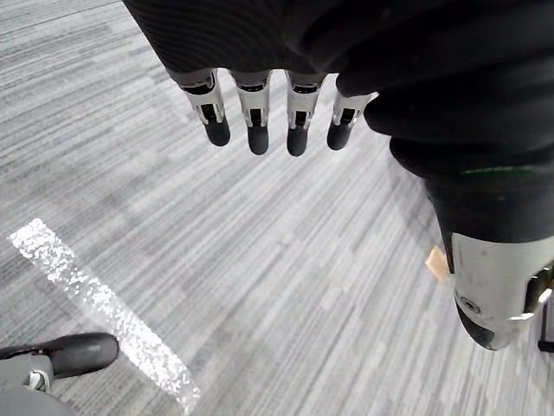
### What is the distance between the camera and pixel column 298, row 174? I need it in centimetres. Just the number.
76.4

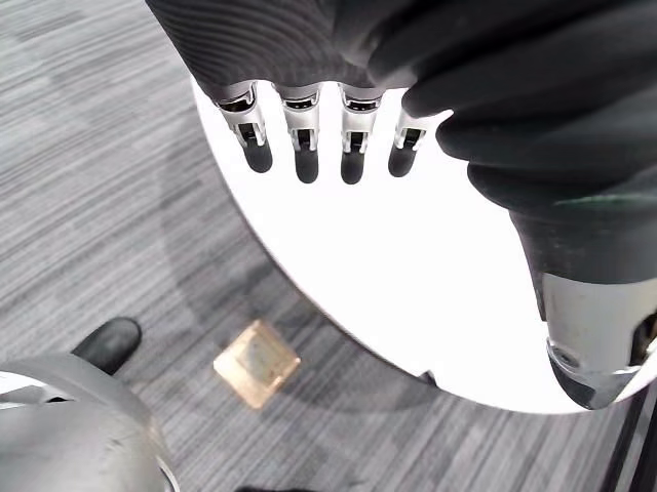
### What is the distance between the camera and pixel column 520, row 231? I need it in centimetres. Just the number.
7.8

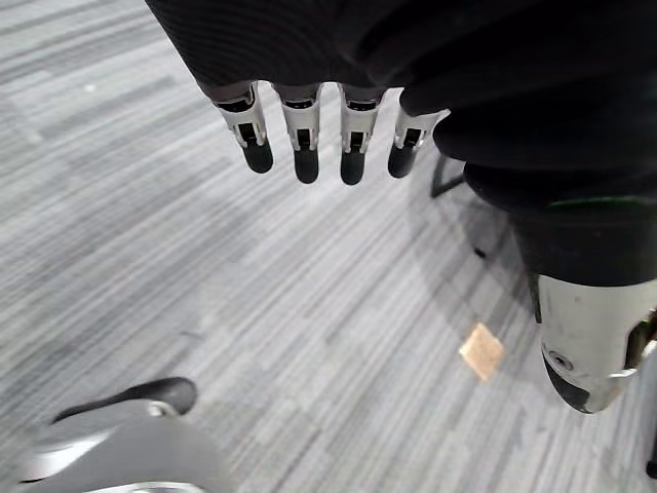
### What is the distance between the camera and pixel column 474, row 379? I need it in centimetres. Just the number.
73.6

